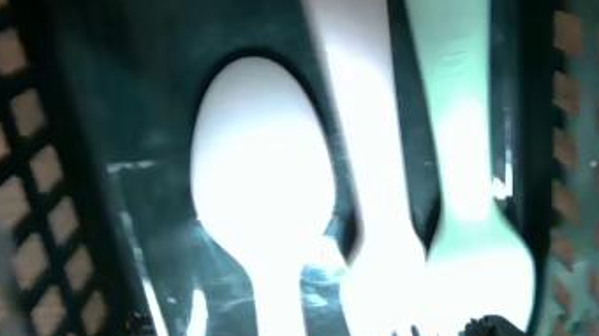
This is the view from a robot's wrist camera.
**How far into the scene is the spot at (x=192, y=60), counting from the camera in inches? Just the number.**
5.0

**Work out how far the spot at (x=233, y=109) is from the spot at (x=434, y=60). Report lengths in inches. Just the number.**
1.9

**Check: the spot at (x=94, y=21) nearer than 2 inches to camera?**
No

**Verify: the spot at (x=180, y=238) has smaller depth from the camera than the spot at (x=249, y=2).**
No

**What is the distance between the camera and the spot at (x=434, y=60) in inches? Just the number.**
5.1

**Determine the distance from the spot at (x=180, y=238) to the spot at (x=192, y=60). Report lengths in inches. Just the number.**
1.8

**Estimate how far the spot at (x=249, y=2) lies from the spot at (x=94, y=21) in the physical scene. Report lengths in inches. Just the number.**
1.3

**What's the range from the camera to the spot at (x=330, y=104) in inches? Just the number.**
5.3

